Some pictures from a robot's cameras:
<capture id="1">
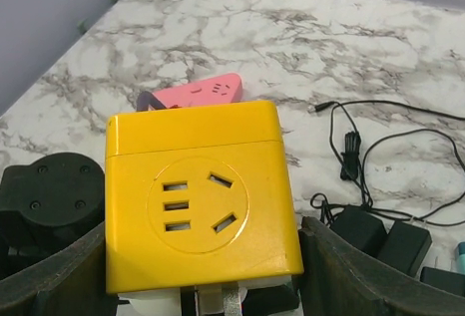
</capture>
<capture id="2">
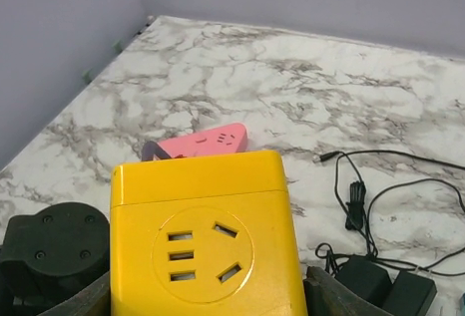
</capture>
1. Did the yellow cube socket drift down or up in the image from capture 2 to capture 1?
up
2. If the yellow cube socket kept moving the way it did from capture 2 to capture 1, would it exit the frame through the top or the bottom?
the top
